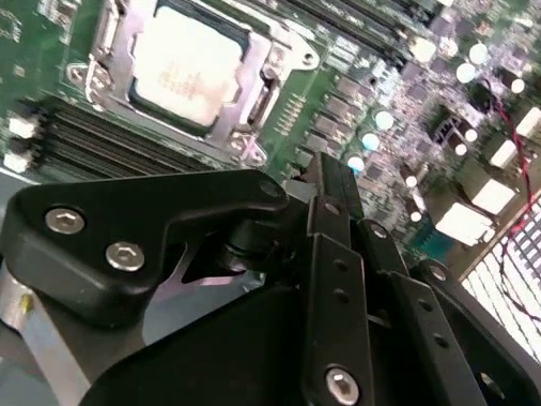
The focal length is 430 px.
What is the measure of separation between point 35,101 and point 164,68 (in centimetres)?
6.6

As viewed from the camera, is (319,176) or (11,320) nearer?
(11,320)

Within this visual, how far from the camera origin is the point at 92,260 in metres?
0.071

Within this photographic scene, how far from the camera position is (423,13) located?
0.556 ft

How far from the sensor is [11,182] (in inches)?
8.91

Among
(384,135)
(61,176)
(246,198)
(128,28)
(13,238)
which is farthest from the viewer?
(61,176)

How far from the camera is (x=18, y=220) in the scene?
72mm

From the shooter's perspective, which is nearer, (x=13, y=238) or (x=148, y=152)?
(x=13, y=238)

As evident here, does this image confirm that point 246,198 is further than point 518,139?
No

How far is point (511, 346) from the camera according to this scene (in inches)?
3.85

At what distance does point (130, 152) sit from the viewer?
22.5 centimetres

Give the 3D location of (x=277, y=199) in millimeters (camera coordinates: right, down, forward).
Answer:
(2, -1, 114)

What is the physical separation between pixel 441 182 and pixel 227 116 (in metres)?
0.116

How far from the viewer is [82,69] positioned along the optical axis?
20.6 centimetres

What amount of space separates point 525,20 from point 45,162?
24.3 cm

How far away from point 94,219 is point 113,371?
0.029 meters

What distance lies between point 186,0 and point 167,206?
4.96 inches

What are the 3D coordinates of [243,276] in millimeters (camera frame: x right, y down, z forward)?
(-7, 20, 115)

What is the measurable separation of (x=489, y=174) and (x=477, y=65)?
5.0cm

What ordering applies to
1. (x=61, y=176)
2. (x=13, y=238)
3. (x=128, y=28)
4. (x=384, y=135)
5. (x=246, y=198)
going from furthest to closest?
(x=61, y=176)
(x=384, y=135)
(x=128, y=28)
(x=246, y=198)
(x=13, y=238)

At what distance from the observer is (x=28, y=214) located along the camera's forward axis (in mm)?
73

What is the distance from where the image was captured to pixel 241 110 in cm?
20.4

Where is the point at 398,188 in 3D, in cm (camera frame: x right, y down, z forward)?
(6.9, -0.8, 22.6)
